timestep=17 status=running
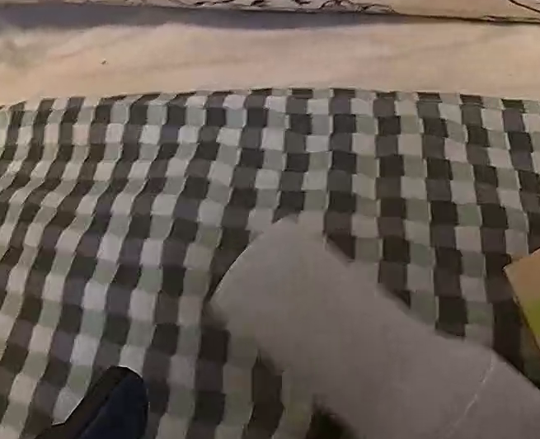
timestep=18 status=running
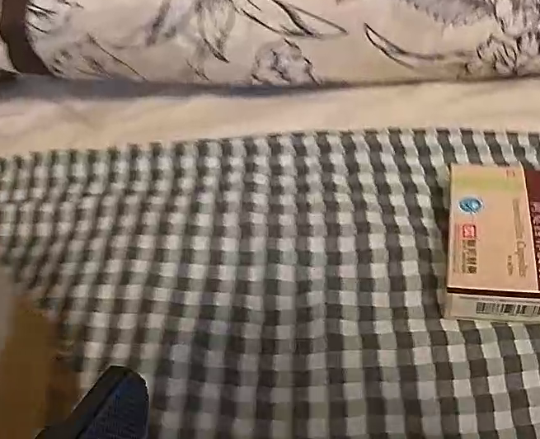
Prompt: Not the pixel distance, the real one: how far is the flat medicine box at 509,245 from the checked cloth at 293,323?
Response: 12.9 cm

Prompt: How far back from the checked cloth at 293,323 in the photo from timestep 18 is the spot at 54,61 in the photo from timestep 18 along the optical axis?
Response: 13.1 cm

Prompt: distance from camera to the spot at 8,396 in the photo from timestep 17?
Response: 15.5 cm

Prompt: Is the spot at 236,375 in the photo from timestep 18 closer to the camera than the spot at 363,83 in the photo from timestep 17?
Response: no

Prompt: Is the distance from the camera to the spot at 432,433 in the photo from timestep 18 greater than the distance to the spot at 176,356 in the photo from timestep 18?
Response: no

